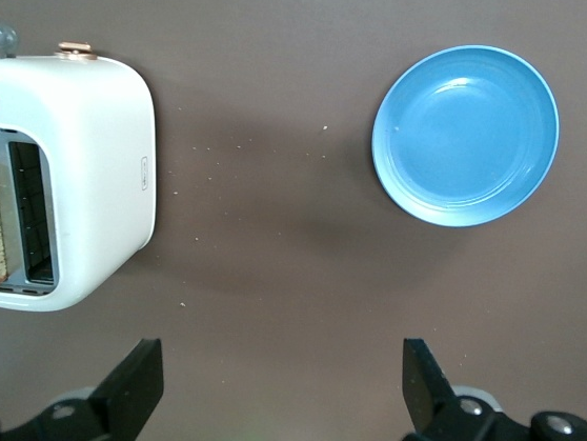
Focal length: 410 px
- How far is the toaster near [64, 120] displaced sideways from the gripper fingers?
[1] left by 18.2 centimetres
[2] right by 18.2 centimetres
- [1]
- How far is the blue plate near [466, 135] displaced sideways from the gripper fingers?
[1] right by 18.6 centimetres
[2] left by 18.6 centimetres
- [1]
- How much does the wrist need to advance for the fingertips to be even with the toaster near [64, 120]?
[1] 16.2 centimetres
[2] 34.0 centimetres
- [1]
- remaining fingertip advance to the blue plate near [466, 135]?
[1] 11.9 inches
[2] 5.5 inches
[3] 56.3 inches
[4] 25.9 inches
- [1]
